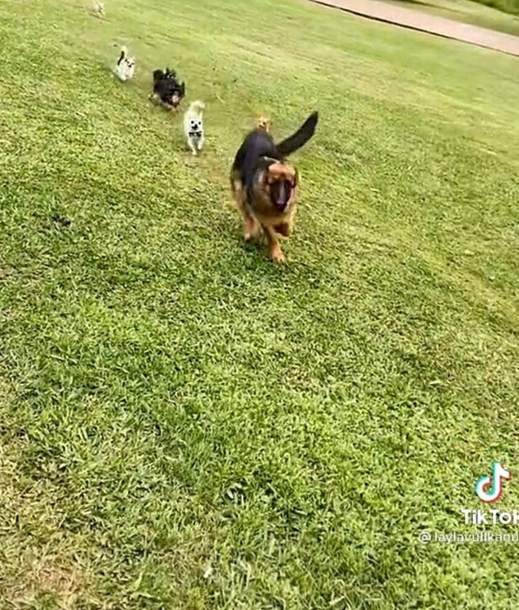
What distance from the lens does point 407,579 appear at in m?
1.58

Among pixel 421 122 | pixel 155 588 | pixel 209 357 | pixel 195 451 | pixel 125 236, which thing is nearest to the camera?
pixel 155 588

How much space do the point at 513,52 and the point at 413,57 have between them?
3.20m

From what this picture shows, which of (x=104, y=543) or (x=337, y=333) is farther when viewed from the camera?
(x=337, y=333)

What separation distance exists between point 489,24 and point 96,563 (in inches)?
542

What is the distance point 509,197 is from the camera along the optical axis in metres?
4.05

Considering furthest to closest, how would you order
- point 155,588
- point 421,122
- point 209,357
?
point 421,122, point 209,357, point 155,588

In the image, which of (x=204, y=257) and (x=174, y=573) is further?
(x=204, y=257)

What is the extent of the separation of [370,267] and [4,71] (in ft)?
8.55

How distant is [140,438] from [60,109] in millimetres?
2486

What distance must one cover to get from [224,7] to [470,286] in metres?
6.52

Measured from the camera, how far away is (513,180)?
4.32m

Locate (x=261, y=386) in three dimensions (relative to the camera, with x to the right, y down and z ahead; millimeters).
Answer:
(7, 267, 2079)

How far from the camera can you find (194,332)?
2242mm

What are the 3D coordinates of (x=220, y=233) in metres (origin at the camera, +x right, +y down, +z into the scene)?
(-0.18, -0.32, 2.87)

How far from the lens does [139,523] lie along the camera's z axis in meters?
1.55

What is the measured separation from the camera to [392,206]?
3630mm

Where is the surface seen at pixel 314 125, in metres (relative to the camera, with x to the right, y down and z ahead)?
(0.25, -0.79, 2.81)

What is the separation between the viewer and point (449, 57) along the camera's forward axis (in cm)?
841

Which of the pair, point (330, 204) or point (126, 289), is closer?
point (126, 289)

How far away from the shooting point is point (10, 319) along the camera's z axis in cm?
207

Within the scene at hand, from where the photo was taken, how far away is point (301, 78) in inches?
219

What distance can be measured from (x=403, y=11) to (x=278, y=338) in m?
11.4
